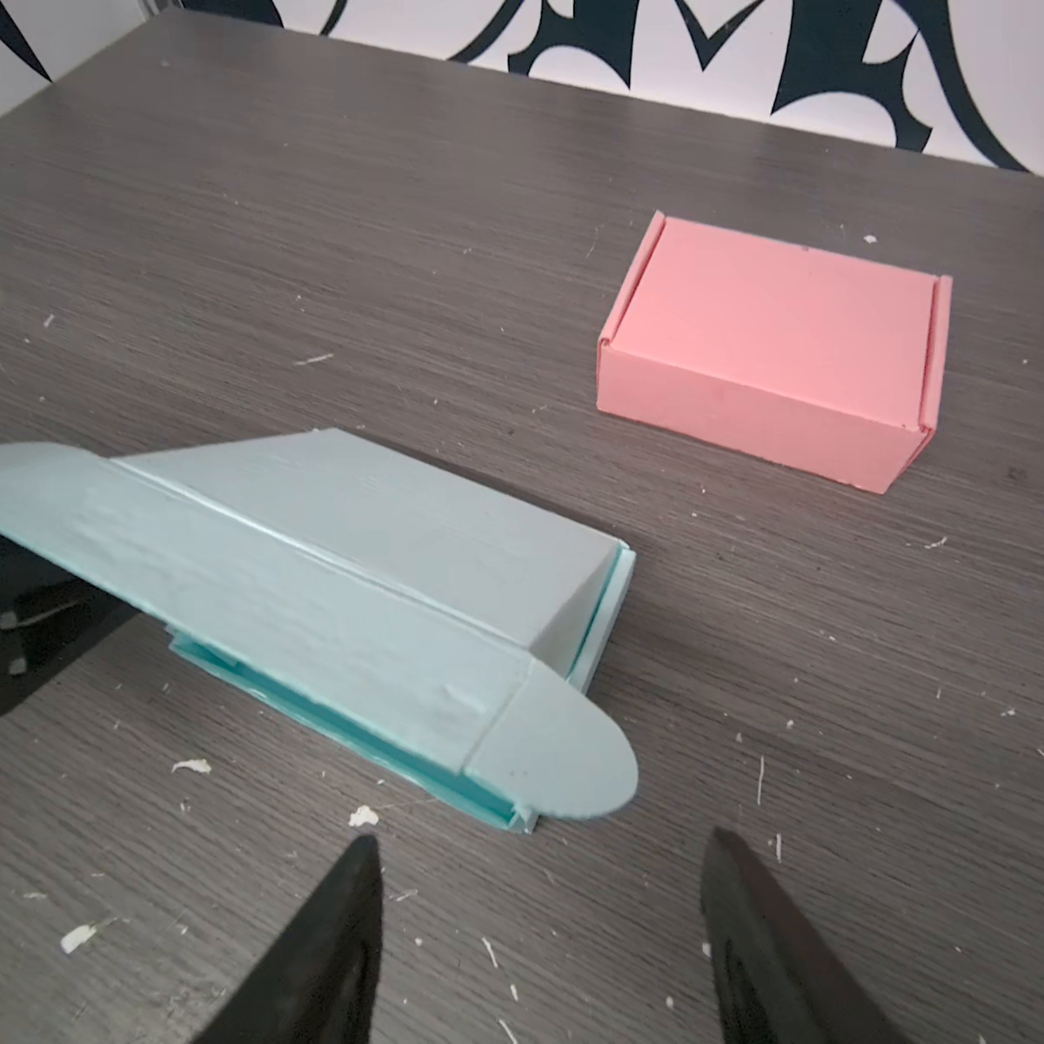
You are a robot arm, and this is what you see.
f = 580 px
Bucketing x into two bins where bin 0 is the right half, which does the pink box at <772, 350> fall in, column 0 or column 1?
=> Column 0.
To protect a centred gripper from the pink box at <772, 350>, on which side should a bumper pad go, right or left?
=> Right.
